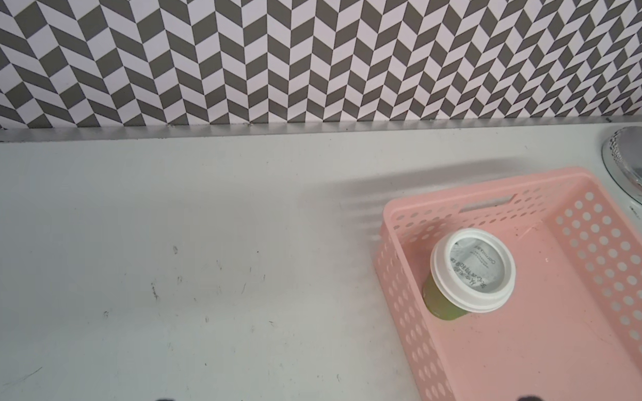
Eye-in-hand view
Is the surface at (257, 58) less than 190 millimeters out from the lens? Reply YES or NO.
NO

Is the surface at (6, 252) less than 700 millimeters out from the lens? Reply YES or NO.
YES

Is the surface at (362, 315) less than 430 millimeters out from the lens? Reply YES or NO.
YES

Is the surface at (487, 60) less than 310 millimeters out from the lens? Reply YES or NO.
NO

Is the surface at (572, 49) less than 200 millimeters out from the lens? Reply YES or NO.
NO

Is the surface at (317, 373) less than 530 millimeters out from the lens? Reply YES or NO.
YES

What's the distance from my viewpoint to the surface at (638, 197)? [mm] Number only.
488

